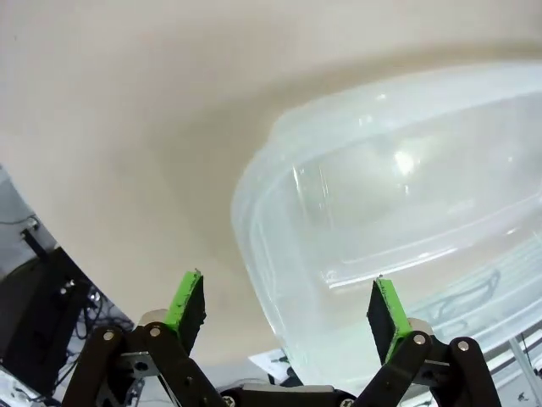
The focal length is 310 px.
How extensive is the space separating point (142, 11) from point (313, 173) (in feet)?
0.501

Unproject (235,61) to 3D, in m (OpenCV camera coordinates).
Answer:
(-0.021, -0.085, 0.165)

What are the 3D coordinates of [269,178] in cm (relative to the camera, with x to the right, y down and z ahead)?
(-0.1, -2.0, 20.8)

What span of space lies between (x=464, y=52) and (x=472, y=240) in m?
0.182

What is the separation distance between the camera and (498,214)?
9.60 inches

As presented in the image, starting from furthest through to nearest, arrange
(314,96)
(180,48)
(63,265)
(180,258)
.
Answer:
1. (63,265)
2. (180,258)
3. (314,96)
4. (180,48)

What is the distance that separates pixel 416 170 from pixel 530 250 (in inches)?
9.42

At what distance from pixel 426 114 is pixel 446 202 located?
3.29 inches

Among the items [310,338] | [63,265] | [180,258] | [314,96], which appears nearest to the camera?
[314,96]

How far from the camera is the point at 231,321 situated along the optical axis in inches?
11.41

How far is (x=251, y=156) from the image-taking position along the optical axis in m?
0.199

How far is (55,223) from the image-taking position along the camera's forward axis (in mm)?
214

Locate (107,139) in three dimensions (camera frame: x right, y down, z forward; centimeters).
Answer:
(-10.9, -4.6, 18.2)

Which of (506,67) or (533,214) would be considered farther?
(533,214)

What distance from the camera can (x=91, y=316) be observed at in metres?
1.257

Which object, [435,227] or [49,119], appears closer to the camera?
[49,119]

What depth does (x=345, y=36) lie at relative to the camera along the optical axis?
16.0cm

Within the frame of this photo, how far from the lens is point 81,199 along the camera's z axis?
20.5 centimetres

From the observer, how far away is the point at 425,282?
284mm

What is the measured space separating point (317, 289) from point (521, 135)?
0.235 metres

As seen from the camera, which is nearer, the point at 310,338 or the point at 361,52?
the point at 361,52

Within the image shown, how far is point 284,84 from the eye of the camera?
17.4 cm

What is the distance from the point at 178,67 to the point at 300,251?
0.164 metres
